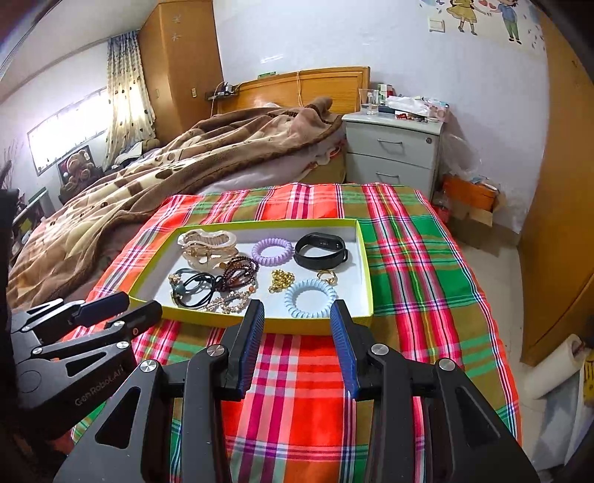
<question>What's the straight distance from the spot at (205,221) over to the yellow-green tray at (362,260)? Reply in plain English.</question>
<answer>~28.8 cm</answer>
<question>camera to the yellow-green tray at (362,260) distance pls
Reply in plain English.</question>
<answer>It's roughly 24.5 cm from the lens.</answer>
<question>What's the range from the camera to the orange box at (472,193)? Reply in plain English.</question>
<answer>Its depth is about 81.3 cm.</answer>
